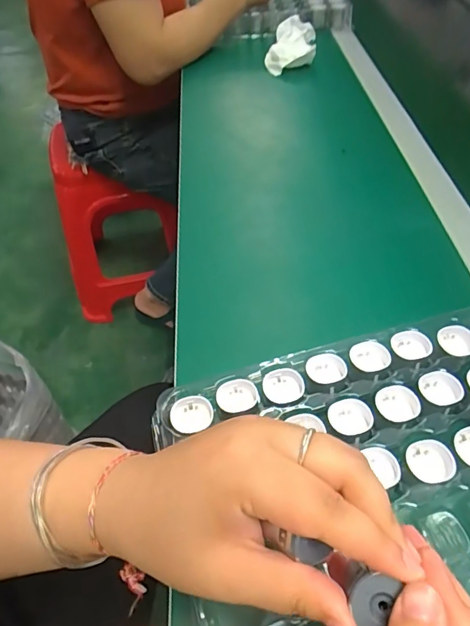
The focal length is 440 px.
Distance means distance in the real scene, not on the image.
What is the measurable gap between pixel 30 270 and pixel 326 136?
128.4 centimetres

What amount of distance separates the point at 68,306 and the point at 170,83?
77.1cm

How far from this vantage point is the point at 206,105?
0.678 m

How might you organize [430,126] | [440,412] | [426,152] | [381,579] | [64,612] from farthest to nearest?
1. [430,126]
2. [426,152]
3. [64,612]
4. [440,412]
5. [381,579]

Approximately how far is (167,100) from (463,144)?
1.585 metres

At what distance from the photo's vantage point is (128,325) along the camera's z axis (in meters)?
1.362

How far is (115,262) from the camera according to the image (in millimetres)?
1601

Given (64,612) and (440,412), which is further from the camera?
(64,612)

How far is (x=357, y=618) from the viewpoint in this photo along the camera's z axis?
6.64 inches

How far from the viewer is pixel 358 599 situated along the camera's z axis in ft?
0.559

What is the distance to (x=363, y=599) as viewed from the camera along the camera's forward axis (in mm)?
170

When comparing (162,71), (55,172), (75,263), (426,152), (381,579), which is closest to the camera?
(381,579)

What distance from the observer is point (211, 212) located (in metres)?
0.543

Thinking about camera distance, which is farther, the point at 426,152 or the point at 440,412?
the point at 426,152

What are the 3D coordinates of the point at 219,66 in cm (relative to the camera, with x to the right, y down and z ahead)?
(-2.7, -45.0, 80.8)

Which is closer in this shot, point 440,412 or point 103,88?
point 440,412

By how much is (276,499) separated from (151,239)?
1.462 m

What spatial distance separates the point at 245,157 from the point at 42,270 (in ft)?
3.769

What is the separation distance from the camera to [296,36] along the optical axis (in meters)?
0.818

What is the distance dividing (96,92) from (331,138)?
52.0 cm

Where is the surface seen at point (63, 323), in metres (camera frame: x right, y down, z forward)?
(-0.531, 0.032, 1.371)

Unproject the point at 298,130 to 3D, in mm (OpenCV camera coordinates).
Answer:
(90, -258, 625)

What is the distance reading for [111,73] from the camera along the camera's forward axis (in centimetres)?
83.1
